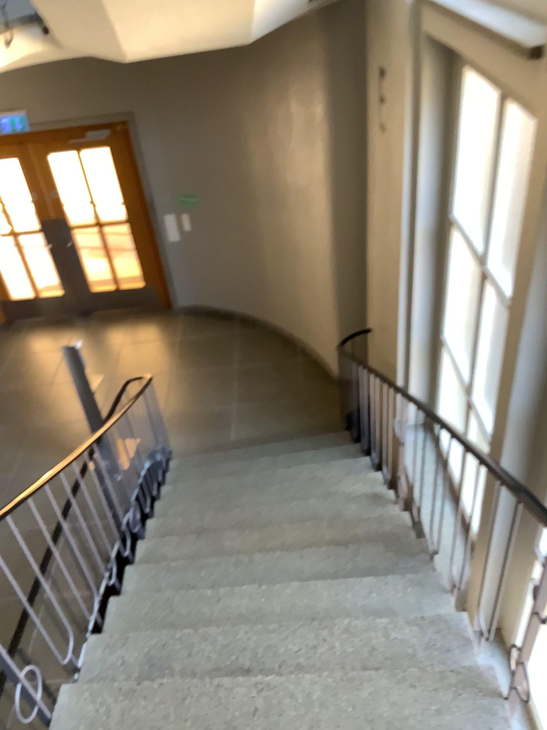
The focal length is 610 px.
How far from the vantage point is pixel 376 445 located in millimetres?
4340

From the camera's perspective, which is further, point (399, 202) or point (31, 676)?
point (399, 202)

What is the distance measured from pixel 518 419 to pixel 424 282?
1.68 metres

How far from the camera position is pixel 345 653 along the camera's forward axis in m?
2.41

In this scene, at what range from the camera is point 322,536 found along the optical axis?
352 cm

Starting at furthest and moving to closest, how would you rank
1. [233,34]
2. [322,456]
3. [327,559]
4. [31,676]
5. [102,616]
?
[322,456]
[233,34]
[327,559]
[102,616]
[31,676]

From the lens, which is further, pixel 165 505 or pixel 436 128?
pixel 165 505

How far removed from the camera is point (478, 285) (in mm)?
3859

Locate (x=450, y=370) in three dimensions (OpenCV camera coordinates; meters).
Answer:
(1.21, 0.09, 4.17)

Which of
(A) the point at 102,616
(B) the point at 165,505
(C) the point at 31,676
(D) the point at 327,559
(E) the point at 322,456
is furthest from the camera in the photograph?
(E) the point at 322,456

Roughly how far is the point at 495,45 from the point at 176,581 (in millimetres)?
2727

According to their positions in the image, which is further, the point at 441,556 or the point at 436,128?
the point at 436,128

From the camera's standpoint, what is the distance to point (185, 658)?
2.48m

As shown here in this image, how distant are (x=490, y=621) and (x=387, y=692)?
3.21 feet

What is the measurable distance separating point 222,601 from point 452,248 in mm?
2477

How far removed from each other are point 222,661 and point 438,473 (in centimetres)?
134

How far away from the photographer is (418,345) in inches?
165

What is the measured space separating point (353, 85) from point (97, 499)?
3.27 m

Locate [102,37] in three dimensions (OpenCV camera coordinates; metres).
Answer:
(-0.94, -1.78, 3.42)

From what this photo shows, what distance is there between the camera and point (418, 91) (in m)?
3.26

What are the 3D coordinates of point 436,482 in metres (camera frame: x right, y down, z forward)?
(0.82, 0.63, 3.08)

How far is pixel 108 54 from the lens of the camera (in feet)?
12.4

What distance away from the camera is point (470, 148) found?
342cm
